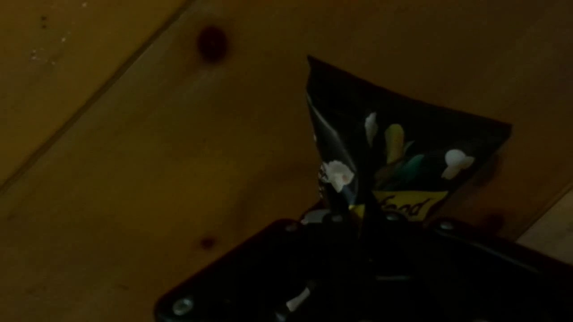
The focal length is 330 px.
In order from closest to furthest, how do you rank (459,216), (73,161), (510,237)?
(73,161) < (459,216) < (510,237)

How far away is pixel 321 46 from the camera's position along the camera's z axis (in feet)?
0.624

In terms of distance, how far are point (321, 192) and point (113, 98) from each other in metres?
0.118

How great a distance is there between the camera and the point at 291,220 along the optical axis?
0.403ft

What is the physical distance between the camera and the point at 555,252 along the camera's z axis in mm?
271

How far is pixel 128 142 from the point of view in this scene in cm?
18.0

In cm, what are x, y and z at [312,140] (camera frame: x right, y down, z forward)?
(1.5, -1.4, 20.8)

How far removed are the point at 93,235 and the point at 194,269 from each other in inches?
2.51

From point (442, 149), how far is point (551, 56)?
0.146 m

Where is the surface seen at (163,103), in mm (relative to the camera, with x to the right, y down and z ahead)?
(-67, -32, 178)

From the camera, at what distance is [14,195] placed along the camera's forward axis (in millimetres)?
173

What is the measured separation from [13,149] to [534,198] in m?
0.366

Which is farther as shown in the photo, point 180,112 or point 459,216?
point 459,216

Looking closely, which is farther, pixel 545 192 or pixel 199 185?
pixel 545 192

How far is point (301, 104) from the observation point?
0.199 metres

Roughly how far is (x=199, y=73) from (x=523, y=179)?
0.263 m

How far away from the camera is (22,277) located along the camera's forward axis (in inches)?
7.43

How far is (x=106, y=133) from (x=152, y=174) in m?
0.032

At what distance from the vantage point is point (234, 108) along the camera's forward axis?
18.9cm

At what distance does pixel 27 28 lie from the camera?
0.152 m

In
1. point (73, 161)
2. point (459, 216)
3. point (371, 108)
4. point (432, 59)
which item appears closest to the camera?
point (371, 108)

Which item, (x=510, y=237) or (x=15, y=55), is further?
(x=510, y=237)

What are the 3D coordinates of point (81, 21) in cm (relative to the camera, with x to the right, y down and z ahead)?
(-9.8, -6.7, 15.6)
